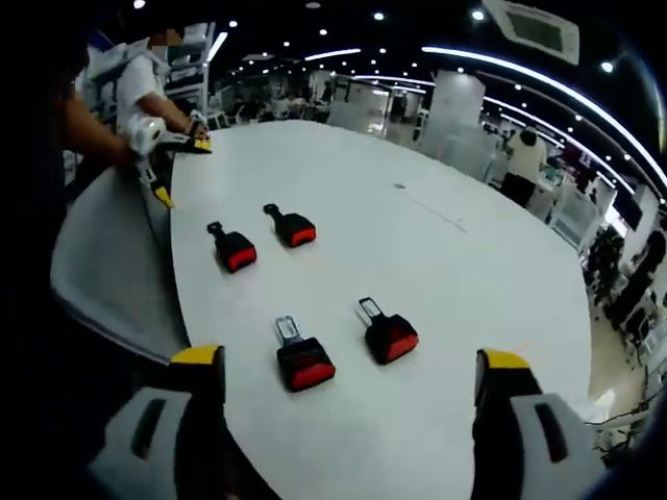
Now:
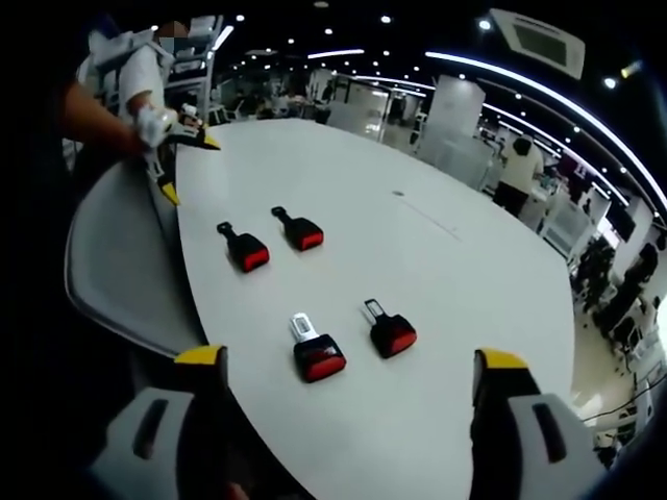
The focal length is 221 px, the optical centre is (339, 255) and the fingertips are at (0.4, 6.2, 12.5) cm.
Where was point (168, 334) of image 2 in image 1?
[151, 339]
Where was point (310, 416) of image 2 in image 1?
[295, 427]
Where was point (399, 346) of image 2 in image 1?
[398, 350]
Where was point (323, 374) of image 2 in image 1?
[310, 382]
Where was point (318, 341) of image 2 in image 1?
[304, 345]
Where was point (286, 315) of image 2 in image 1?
[272, 316]
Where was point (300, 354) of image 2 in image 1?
[284, 359]
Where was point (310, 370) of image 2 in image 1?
[294, 378]
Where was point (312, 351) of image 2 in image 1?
[297, 356]
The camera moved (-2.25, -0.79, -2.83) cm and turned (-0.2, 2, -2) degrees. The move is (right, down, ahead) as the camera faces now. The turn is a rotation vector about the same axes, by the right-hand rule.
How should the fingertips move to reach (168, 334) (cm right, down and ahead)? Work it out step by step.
Match in image 1: (151, 339)
Lens distortion: too large to triangulate
Depth ≈ 19.4 cm
Right of the camera ≈ -20.8 cm
Down from the camera ≈ 9.7 cm
Offset = (right, down, depth) − fingertips = (-20.8, 9.7, 19.4) − (0.4, 6.2, 12.5) = (-21.2, 3.5, 6.9) cm
Would closing now pinch that exact spot? no
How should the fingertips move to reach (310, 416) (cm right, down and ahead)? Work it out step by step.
Match in image 1: (295, 427)
Lens distortion: too large to triangulate
Depth ≈ 18.8 cm
Right of the camera ≈ -3.2 cm
Down from the camera ≈ 17.2 cm
Offset = (right, down, depth) − fingertips = (-3.2, 17.2, 18.8) − (0.4, 6.2, 12.5) = (-3.6, 11.0, 6.3) cm
Would closing now pinch that exact spot? no
